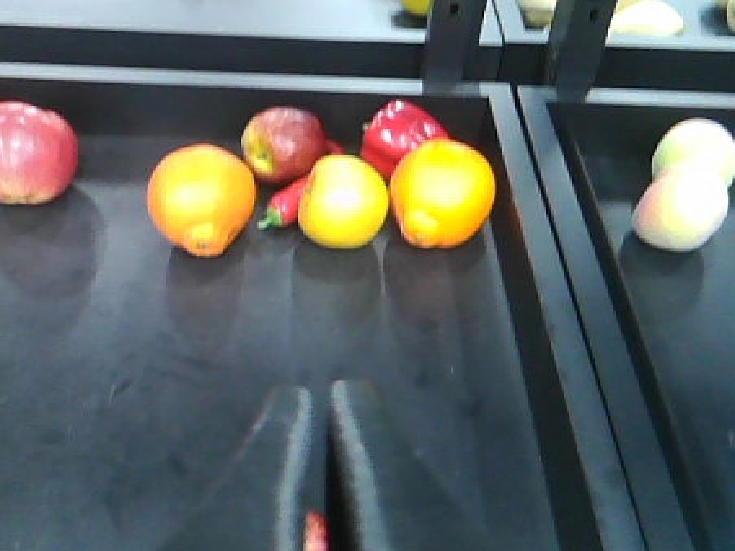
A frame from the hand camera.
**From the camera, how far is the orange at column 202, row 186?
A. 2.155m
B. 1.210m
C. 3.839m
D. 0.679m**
D

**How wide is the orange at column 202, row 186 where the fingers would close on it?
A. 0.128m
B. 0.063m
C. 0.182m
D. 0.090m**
D

